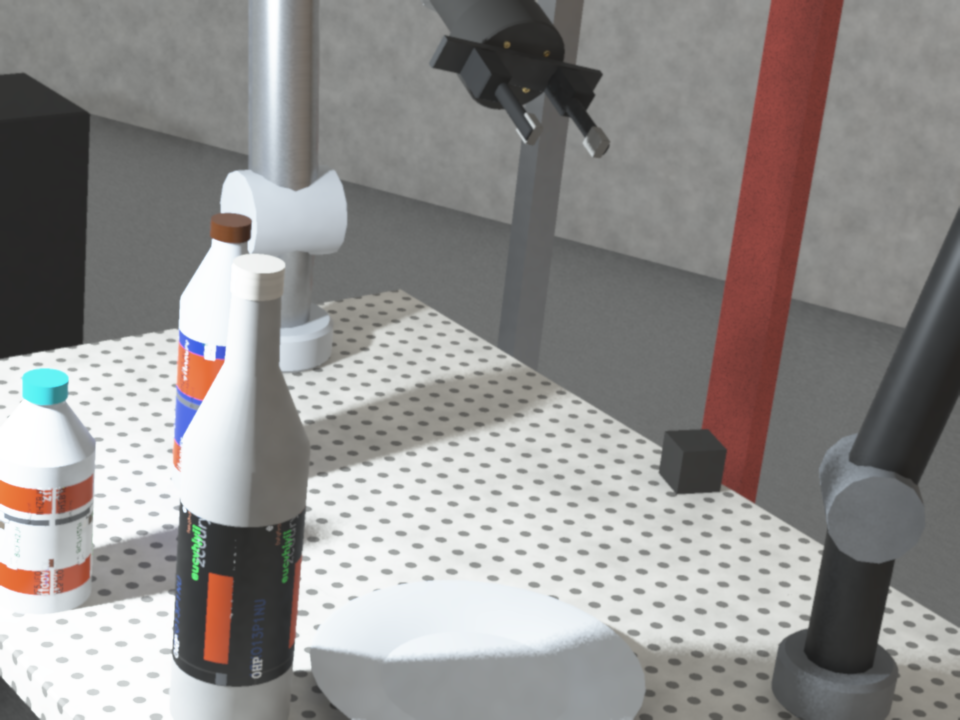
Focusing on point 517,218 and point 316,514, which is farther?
point 517,218

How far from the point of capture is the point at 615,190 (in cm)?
483.8

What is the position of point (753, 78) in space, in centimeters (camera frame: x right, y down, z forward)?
(61.0, -62.8, 460.0)

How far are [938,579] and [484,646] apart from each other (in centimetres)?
229.0

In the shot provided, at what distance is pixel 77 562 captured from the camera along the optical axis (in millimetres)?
1380

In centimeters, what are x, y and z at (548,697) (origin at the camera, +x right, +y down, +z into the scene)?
(4.5, 22.0, 134.4)

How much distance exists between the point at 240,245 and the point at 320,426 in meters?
0.241

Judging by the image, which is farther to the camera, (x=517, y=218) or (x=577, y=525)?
(x=517, y=218)

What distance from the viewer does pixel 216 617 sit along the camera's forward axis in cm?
123.3

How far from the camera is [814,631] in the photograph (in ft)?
4.442

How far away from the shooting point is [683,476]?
1641 millimetres

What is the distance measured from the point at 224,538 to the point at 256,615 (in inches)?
2.21

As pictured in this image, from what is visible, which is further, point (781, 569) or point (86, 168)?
point (86, 168)

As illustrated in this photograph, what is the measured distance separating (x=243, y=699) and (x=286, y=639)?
0.146ft

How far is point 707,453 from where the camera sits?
5.378 ft

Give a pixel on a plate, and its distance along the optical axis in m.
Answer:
(473, 657), 1.380 m

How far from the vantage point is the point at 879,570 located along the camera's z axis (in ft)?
4.339

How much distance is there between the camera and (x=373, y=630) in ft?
4.547
